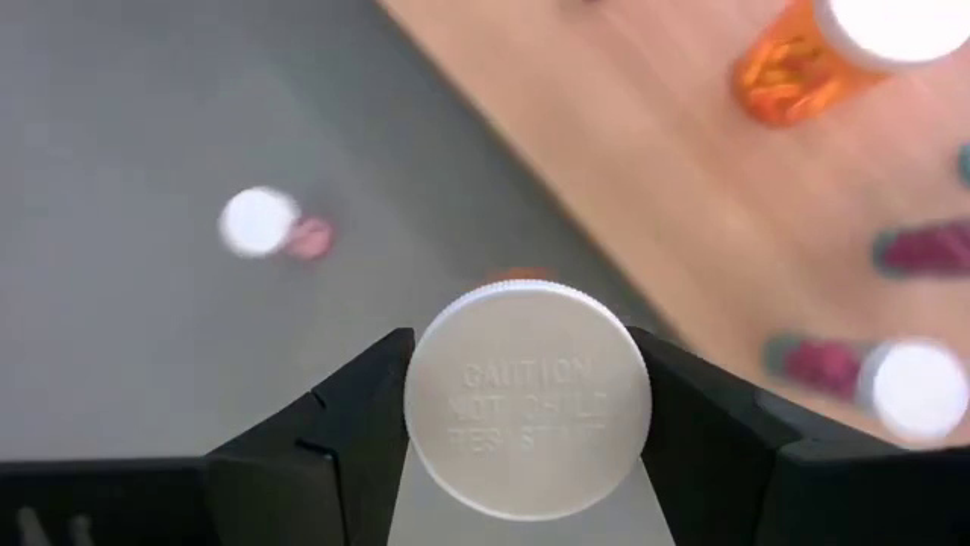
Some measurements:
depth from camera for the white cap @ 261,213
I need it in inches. 7.5 inches
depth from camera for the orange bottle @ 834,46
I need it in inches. 5.6 inches
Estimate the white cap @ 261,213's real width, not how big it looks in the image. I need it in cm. 2.7 centimeters
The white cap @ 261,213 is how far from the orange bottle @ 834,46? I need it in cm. 20.1 centimeters
